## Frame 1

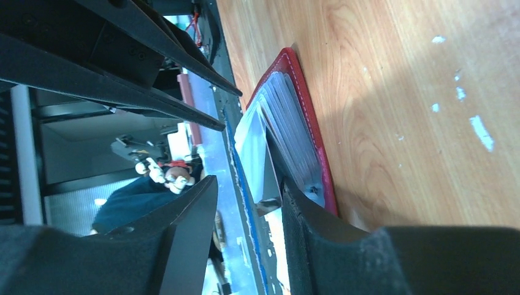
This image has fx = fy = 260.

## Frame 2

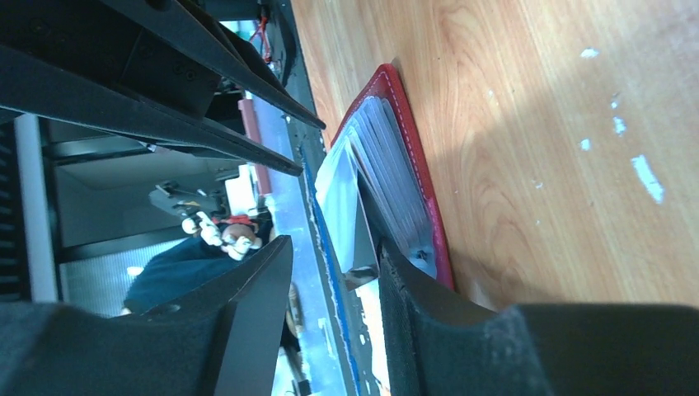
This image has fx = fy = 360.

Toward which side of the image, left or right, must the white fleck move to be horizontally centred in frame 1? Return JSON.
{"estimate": "left"}
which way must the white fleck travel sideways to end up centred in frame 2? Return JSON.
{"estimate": "left"}
